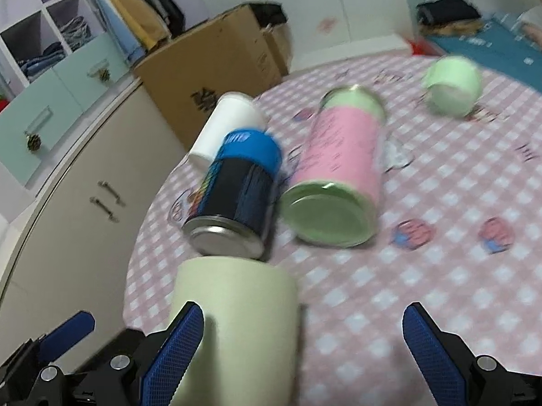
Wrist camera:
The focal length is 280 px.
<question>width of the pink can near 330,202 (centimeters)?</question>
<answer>5.8 centimeters</answer>
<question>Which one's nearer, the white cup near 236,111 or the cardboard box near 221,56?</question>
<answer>the white cup</answer>
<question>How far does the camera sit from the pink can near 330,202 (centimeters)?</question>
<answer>17.4 centimeters</answer>
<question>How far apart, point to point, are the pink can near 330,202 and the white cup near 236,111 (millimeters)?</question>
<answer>192 millimeters</answer>
